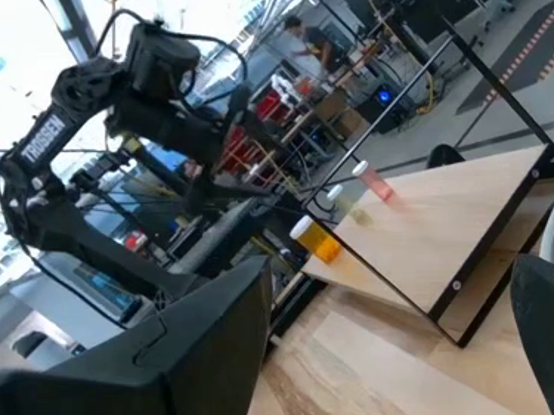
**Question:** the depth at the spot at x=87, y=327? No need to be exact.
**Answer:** About 394 centimetres

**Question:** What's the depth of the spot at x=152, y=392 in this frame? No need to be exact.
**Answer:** About 6 centimetres

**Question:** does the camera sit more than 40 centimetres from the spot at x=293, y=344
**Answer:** Yes

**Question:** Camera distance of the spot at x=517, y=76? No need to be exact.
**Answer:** About 310 centimetres

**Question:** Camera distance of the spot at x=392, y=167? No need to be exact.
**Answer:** About 360 centimetres

